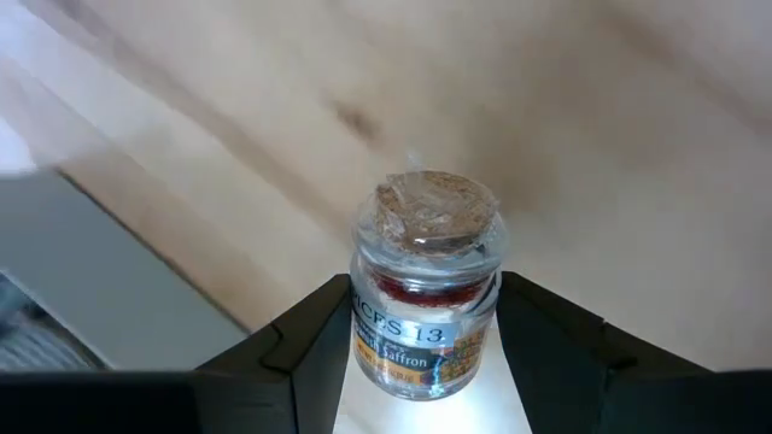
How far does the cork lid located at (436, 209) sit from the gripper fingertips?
2.7 centimeters
